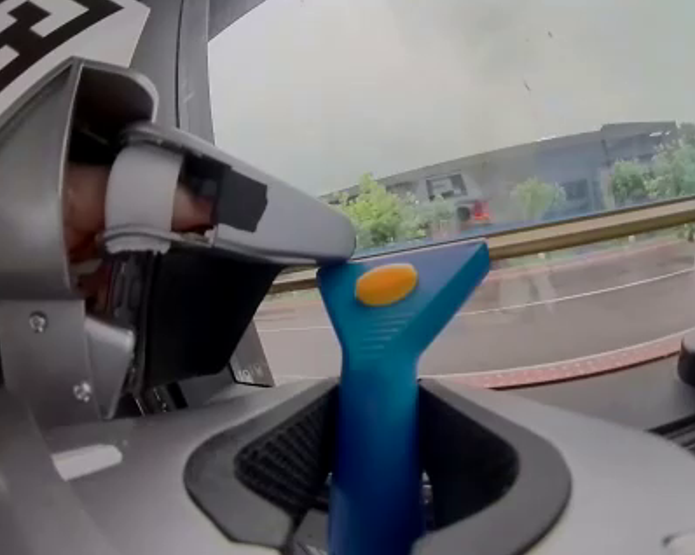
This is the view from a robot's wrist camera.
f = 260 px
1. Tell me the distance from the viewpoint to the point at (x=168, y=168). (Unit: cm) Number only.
7.6
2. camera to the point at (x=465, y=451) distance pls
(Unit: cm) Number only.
6.7
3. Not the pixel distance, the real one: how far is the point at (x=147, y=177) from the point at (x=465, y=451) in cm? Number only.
12.9
